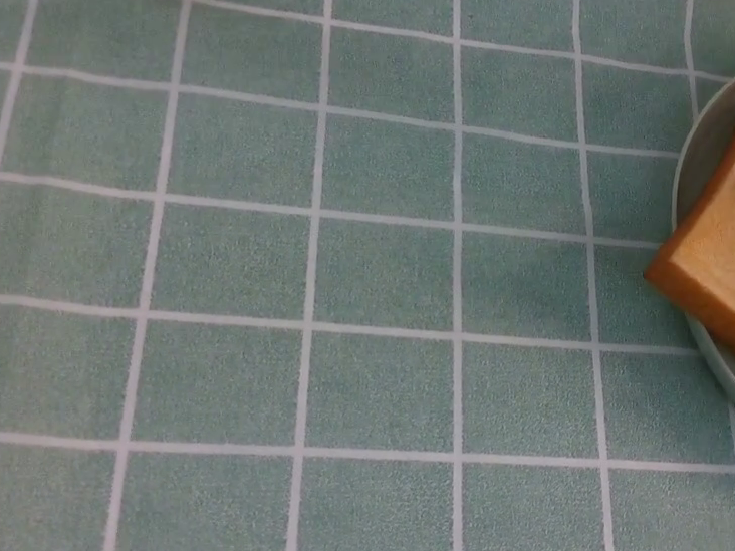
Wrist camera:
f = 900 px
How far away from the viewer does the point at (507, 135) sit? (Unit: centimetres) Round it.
32
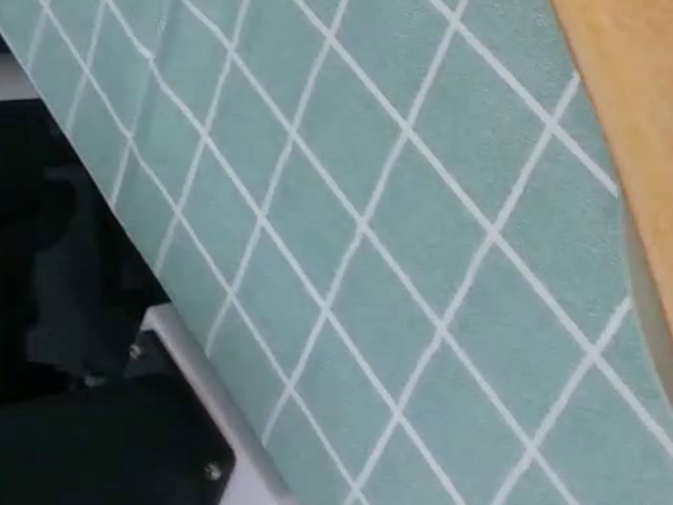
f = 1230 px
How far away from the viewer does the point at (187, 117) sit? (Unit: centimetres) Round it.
51
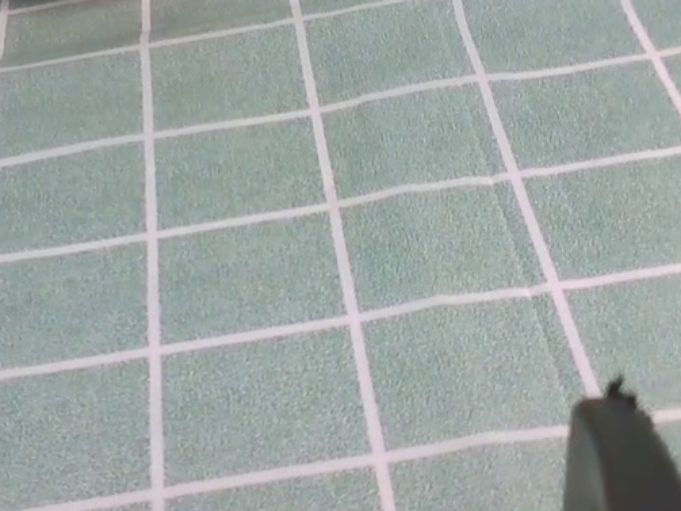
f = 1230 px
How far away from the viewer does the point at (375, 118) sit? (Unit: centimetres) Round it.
35
